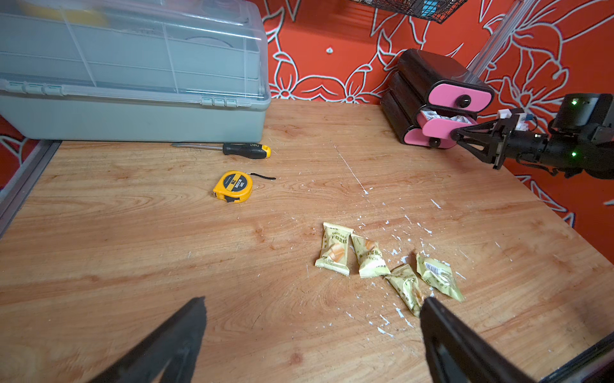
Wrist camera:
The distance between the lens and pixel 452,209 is 49.3 cm.
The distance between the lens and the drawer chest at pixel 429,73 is 54.2 cm.
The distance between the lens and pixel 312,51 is 60.9 cm.
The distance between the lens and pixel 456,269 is 39.2 cm.
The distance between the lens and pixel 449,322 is 7.6 cm.
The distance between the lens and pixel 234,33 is 33.6 cm.
